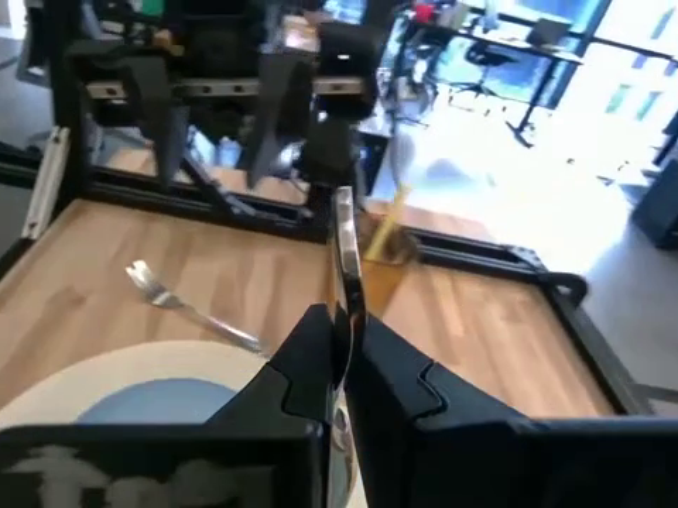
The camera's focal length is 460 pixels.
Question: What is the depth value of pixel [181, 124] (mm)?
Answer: The z-distance from the camera to pixel [181, 124] is 263 millimeters.

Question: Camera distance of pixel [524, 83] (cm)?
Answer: The z-distance from the camera to pixel [524, 83] is 431 centimeters.

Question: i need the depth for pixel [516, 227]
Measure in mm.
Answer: The depth of pixel [516, 227] is 2851 millimeters.

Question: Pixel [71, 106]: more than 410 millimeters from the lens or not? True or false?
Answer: True

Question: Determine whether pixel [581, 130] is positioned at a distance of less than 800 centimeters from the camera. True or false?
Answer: True

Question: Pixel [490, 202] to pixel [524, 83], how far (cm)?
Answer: The distance from pixel [490, 202] to pixel [524, 83] is 190 centimeters.

